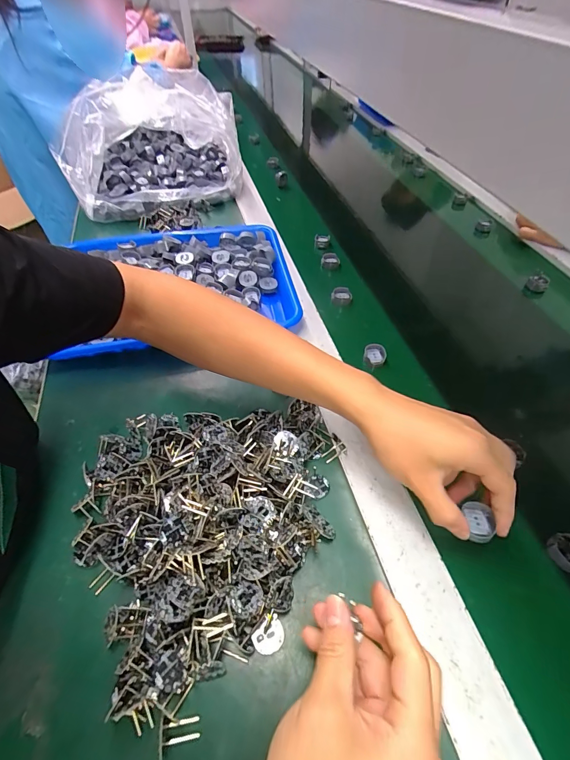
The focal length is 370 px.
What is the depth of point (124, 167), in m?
0.637
